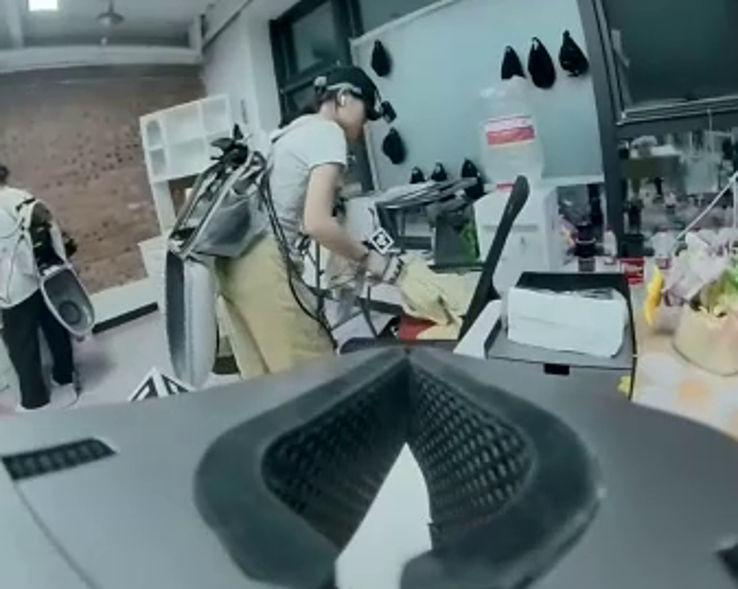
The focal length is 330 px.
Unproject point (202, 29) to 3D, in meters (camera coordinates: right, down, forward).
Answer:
(-1.911, -2.641, 2.628)

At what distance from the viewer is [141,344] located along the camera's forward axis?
258.9 cm

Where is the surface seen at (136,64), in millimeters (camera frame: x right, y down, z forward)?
(-2561, -2173, 2587)

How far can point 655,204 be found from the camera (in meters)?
1.325

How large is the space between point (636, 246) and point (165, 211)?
3.865 m

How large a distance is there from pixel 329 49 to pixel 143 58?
200.1 cm

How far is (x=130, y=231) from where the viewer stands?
10.036 feet

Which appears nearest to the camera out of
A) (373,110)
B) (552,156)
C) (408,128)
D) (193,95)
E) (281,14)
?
(373,110)

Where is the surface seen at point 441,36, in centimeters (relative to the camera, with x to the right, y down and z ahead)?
(42.5, -157.9, 159.4)

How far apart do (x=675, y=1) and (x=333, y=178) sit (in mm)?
1824

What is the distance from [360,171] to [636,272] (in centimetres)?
199.7

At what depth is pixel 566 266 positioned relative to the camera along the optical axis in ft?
4.948

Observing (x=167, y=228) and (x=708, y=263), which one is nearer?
(x=708, y=263)

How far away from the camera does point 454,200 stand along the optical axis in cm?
187.1

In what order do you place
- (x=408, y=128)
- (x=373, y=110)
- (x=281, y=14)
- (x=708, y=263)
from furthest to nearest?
(x=281, y=14) → (x=408, y=128) → (x=373, y=110) → (x=708, y=263)

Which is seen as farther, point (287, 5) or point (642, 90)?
point (287, 5)

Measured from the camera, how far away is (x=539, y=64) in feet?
4.245

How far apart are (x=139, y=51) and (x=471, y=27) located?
317.6 centimetres

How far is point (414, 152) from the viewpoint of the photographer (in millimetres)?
2119

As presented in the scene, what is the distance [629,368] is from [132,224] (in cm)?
392.1

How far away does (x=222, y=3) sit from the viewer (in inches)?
88.66

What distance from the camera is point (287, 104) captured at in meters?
2.770
